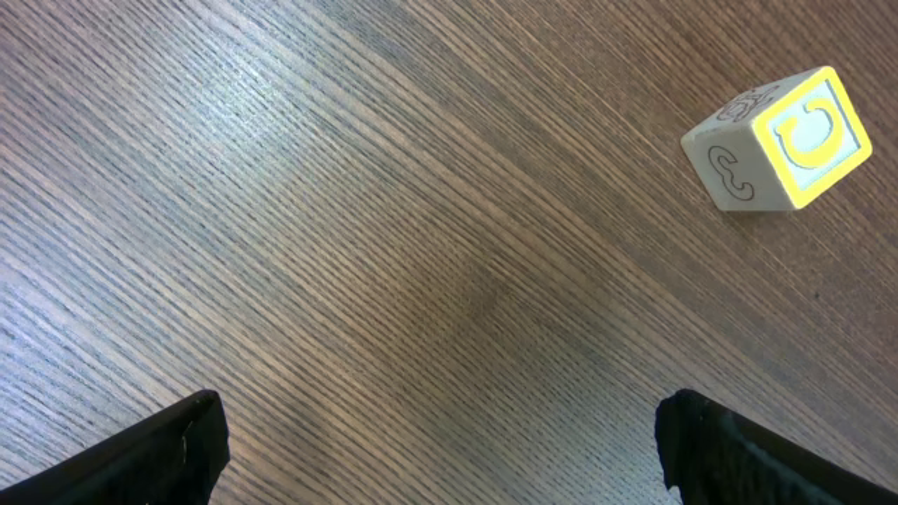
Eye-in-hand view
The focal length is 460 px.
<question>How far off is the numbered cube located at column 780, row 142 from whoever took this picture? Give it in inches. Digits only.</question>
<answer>5.0</answer>
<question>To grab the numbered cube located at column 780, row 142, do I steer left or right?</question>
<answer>right</answer>
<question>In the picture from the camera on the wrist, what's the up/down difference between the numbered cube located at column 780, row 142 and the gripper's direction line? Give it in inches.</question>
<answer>up 1.8</answer>
